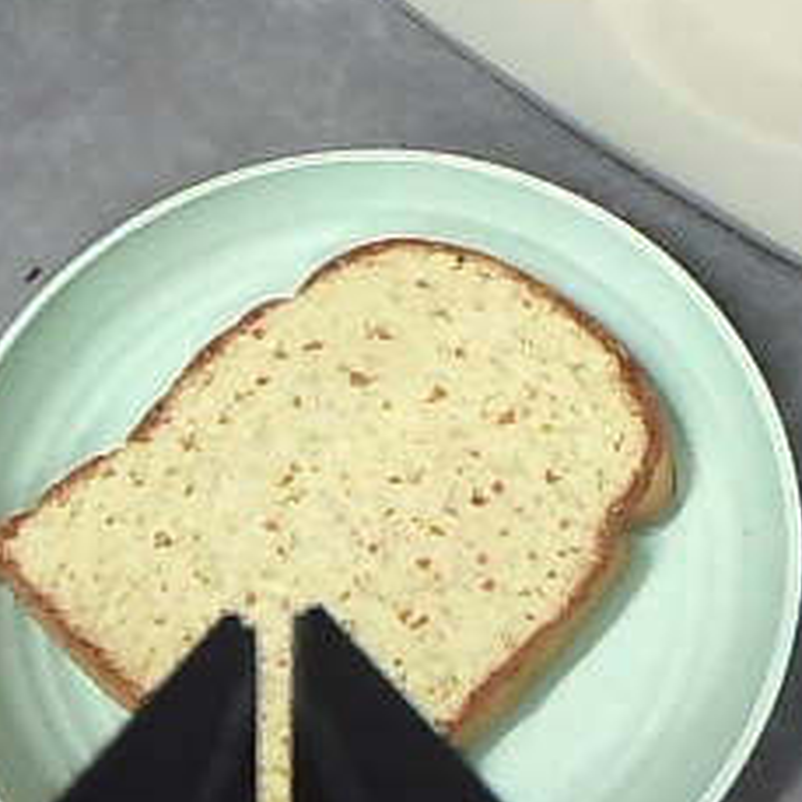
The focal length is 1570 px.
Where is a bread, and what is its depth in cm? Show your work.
Location: (422, 450)
Endpoints: (211, 347), (510, 695)
Span in pixels = √((510 − 211)² + (695 − 347)²) = 459 px
True span ≈ 11.0 cm
Distance from the camera = focal length × true span / span in pixels = 1570 × 11.0 / 459 = 37.6 cm
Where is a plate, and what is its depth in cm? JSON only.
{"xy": [625, 747], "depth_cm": 34.3}
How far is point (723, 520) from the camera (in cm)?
36.4
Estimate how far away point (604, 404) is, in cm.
36.5
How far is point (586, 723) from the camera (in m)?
0.35
